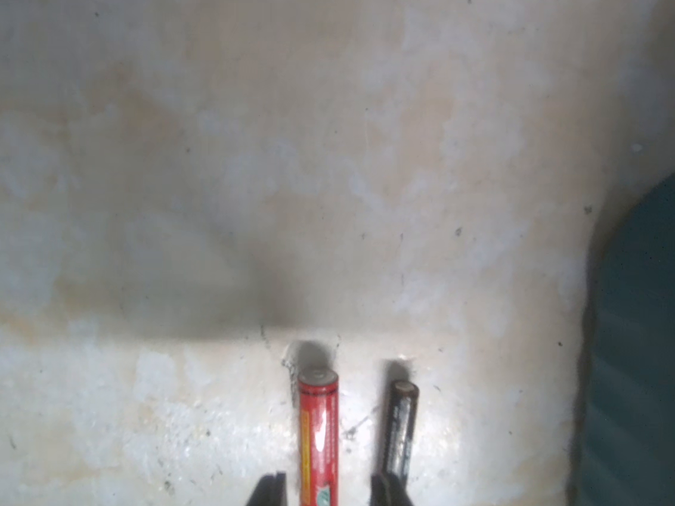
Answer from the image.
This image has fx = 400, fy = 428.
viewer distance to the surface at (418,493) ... 144 mm
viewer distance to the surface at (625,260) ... 120 mm
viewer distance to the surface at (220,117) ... 119 mm
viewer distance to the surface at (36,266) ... 121 mm
